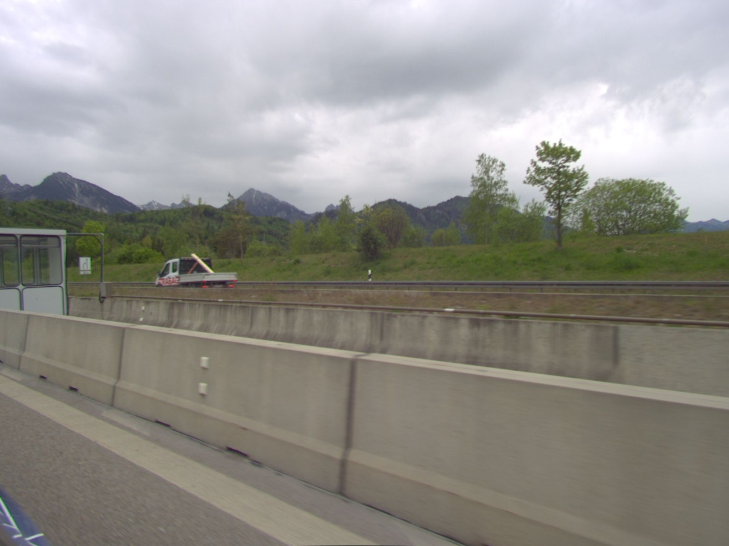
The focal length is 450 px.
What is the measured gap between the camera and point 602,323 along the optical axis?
5631 millimetres

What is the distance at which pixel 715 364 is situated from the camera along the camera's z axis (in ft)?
16.1

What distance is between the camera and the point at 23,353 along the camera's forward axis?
724cm

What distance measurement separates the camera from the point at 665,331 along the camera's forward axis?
5198mm

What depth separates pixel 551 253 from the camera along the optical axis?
2801 cm

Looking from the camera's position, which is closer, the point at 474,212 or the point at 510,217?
the point at 510,217

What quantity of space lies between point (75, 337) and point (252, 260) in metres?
41.7

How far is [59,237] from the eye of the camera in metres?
13.4

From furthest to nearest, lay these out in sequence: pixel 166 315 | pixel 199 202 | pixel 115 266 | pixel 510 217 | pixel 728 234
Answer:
pixel 115 266 → pixel 199 202 → pixel 510 217 → pixel 728 234 → pixel 166 315

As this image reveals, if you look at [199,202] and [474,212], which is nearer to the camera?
[474,212]

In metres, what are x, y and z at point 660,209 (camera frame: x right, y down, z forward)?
(21.77, -4.56, 33.79)

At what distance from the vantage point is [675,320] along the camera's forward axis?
206 inches

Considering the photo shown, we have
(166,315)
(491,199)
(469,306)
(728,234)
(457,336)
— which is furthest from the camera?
(491,199)

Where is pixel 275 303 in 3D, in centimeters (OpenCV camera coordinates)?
(-184, 61, 939)

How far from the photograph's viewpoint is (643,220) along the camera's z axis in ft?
107

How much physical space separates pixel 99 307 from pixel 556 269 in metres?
22.1

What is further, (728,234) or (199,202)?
(199,202)

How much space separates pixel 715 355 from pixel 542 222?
30.6 metres

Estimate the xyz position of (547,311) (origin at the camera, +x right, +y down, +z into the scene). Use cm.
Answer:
(261, 54, 654)

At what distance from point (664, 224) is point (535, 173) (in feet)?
41.2

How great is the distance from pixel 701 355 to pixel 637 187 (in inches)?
1388

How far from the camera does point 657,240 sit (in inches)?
1042

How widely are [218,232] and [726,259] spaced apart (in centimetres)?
4797
